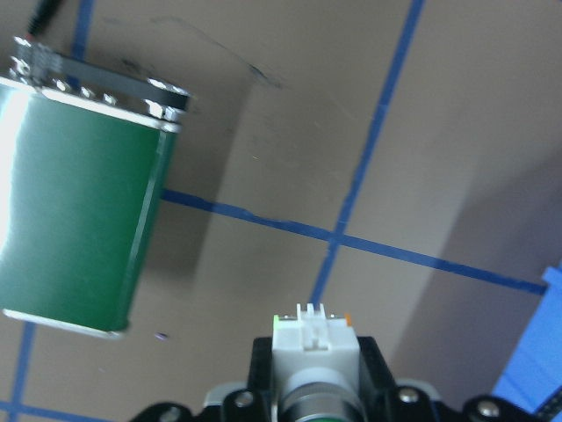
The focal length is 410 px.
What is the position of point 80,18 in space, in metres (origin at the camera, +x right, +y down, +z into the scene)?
(-0.149, -0.140, 0.295)

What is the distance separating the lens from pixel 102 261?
27.2 cm

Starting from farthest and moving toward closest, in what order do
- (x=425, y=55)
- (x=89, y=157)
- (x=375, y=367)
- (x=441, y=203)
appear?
(x=441, y=203), (x=425, y=55), (x=89, y=157), (x=375, y=367)

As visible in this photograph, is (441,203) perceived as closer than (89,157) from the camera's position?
No

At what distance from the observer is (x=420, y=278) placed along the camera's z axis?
37.5cm

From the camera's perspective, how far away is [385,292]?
37.7 cm

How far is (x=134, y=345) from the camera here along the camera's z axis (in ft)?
1.223

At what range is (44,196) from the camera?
259 mm

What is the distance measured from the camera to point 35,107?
0.808 ft

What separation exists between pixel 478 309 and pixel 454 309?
0.024 metres

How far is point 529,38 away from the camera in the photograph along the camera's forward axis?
0.322 meters

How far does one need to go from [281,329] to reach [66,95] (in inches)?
7.75

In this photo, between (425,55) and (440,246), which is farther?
(440,246)

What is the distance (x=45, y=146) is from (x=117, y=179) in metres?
0.047

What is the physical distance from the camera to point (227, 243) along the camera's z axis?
0.352 meters

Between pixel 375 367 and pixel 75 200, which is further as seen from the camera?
pixel 75 200

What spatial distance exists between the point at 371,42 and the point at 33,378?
16.50 inches

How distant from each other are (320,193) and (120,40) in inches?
7.66

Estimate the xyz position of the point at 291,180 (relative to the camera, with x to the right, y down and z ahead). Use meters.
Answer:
(0.005, -0.025, 0.341)

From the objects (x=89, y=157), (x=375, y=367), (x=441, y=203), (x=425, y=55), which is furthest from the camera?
(x=441, y=203)

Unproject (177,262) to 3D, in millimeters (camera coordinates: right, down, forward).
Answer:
(-93, 45, 353)

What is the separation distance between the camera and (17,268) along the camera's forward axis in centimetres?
26.9

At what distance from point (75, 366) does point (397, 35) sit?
15.79 inches
